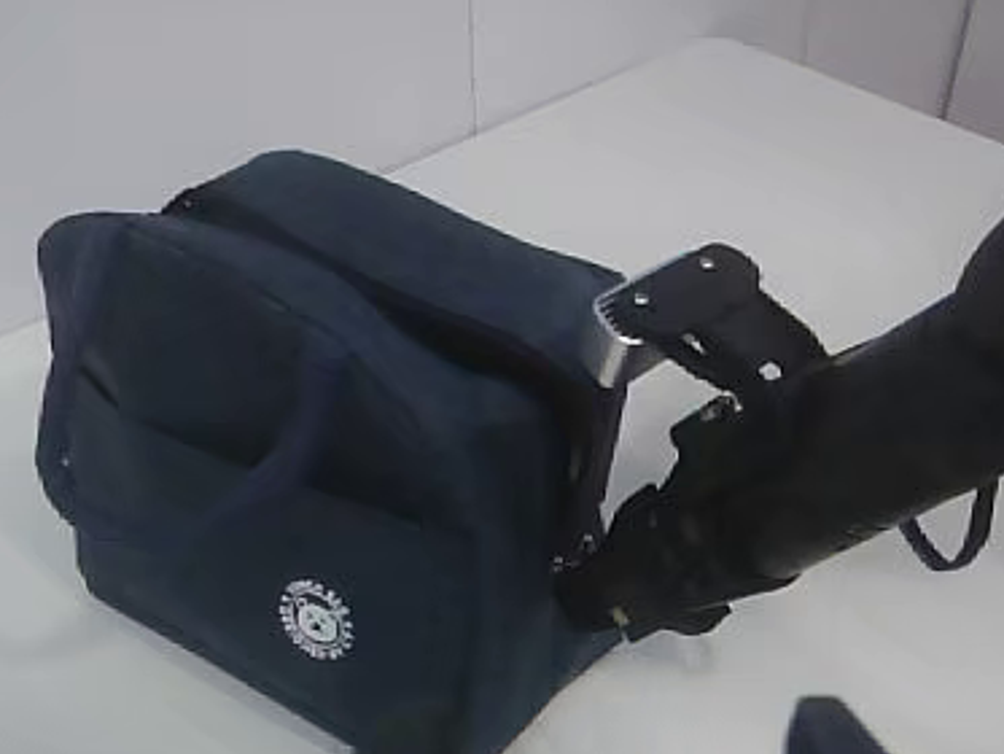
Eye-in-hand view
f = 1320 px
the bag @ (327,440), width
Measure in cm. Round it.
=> 22 cm
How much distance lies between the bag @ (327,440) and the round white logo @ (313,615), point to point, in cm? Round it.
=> 8 cm
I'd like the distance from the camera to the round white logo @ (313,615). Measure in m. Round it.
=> 0.49 m
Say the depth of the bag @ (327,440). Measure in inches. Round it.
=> 17 in
